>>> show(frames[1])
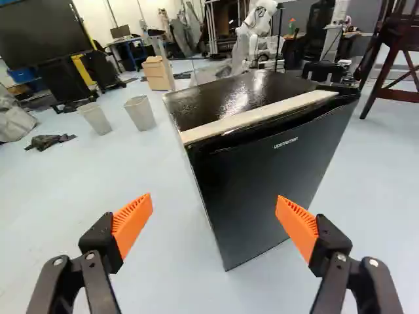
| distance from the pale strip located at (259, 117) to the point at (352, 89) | 26.6cm |
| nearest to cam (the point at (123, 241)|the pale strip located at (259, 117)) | The point at (123, 241) |
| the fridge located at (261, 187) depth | 46.4cm |
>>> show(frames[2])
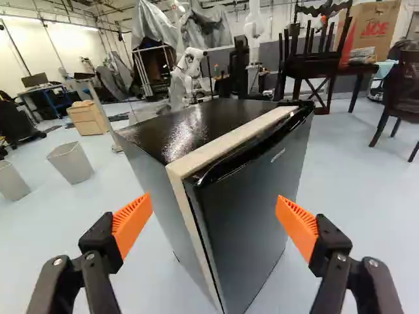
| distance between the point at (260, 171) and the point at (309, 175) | 129.8cm |
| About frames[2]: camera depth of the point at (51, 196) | 158.4cm |
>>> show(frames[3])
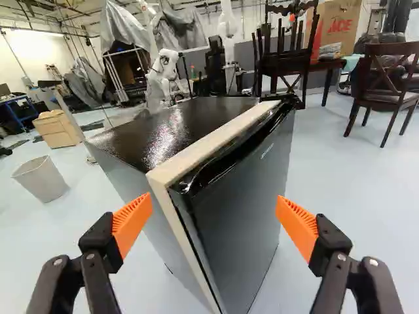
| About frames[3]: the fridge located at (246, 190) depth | 32.1cm |
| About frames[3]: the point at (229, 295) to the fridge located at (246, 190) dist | 31.9cm |
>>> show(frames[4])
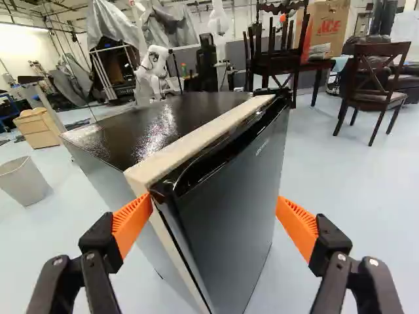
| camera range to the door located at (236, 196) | 28.7cm |
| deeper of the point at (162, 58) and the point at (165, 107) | The point at (162, 58) |
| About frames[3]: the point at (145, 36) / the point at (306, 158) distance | 476.5cm |
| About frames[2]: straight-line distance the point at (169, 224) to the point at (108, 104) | 770.8cm |
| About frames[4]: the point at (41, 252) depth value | 99.1cm |
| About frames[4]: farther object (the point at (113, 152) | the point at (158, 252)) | The point at (158, 252) |
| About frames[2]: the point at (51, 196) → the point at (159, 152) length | 206.8cm |
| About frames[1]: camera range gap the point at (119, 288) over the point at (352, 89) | 40.7cm |
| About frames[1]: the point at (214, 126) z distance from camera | 35.8cm |
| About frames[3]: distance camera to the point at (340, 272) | 9.3cm |
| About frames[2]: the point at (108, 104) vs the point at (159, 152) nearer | The point at (159, 152) |
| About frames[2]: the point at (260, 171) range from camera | 33.9cm |
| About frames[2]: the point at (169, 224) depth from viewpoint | 50.6cm |
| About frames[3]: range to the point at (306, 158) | 155.7cm |
